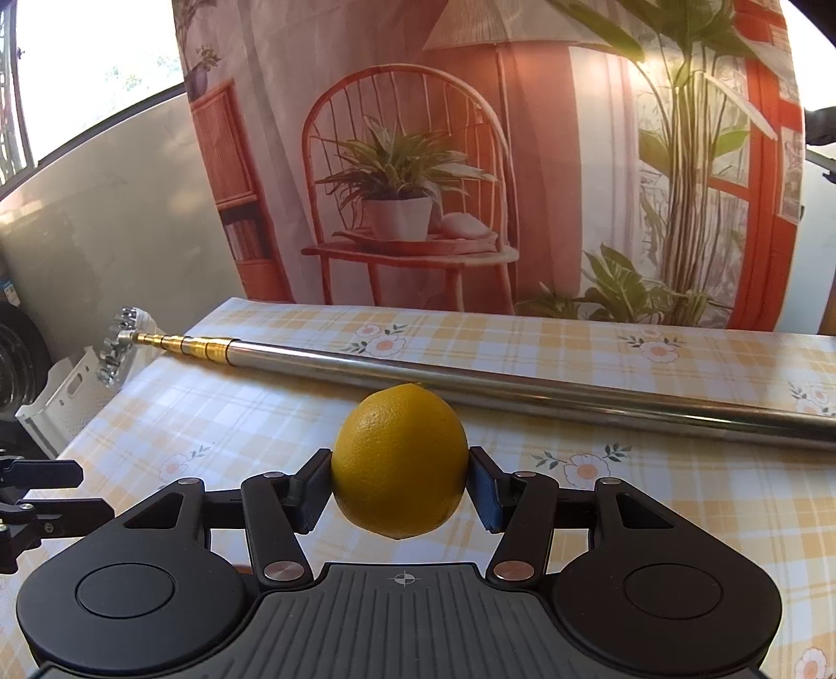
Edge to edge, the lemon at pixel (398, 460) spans 44 mm.
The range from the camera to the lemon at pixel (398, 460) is 115 mm.
